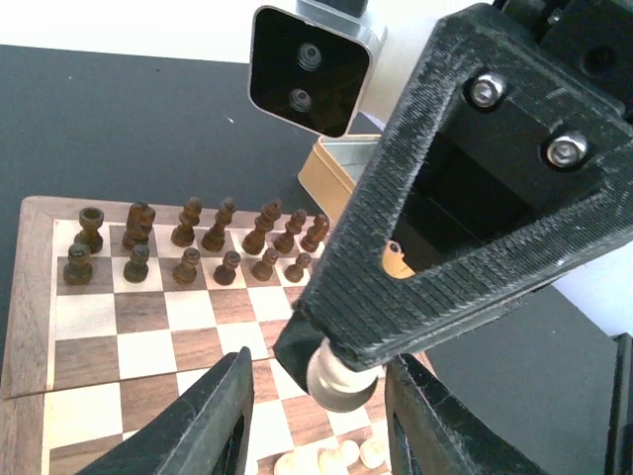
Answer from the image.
To line up with the square tan-and-brown chessboard at (104, 351), the gripper must shift left.
Looking down the gripper's axis, the fingertips are behind the square tan-and-brown chessboard at (104, 351) by 0.10 m.
